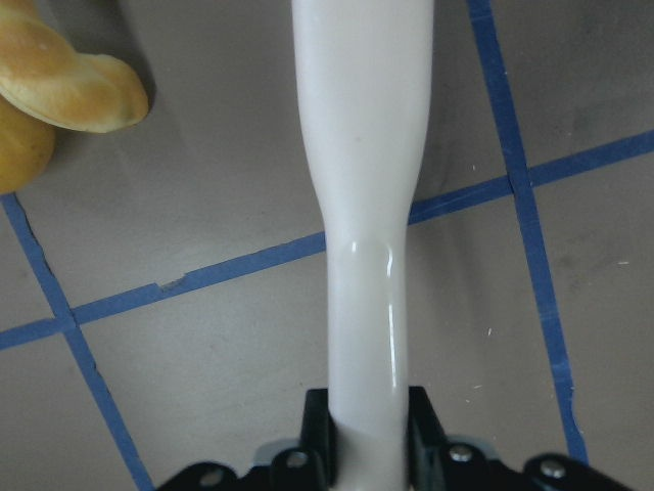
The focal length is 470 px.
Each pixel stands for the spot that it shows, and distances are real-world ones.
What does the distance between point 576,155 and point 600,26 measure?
58 mm

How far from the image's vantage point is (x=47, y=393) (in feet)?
0.865

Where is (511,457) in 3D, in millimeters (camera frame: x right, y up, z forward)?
(104, -120, 269)

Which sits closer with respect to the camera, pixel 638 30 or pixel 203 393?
pixel 638 30

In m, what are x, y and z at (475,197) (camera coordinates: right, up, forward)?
(0.072, 0.024, 0.233)

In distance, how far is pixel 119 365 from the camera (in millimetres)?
259

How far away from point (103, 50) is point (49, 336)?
0.494 feet

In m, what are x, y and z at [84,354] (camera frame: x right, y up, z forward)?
(-0.132, -0.058, 0.257)

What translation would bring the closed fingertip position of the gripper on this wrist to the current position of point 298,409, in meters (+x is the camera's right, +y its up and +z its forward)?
(-0.029, -0.032, 0.103)

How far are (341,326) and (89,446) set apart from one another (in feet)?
0.711

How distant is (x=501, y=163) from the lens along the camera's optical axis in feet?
0.749

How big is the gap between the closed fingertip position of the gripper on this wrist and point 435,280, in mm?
102

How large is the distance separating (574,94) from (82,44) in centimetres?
23.0

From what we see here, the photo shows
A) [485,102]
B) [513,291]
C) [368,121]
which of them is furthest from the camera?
[513,291]

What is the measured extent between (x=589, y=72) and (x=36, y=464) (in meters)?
0.362

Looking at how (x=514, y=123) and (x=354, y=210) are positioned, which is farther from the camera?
(x=514, y=123)

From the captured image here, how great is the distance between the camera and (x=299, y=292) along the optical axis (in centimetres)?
24.6

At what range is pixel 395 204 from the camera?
135mm

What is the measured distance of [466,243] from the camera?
0.782 feet

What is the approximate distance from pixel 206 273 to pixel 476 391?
0.158 metres

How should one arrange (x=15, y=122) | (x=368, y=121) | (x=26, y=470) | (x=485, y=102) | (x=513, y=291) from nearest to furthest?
(x=368, y=121), (x=15, y=122), (x=485, y=102), (x=513, y=291), (x=26, y=470)

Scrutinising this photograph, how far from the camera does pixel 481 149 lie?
0.227m

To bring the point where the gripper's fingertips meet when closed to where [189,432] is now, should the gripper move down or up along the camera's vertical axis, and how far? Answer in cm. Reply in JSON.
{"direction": "down", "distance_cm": 4.7}

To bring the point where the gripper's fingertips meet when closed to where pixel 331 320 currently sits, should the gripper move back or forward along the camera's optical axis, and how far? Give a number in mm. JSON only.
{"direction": "back", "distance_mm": 21}

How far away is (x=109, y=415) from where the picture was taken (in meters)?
0.266

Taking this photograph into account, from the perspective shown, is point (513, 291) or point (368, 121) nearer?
point (368, 121)

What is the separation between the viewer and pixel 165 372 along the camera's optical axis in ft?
0.850
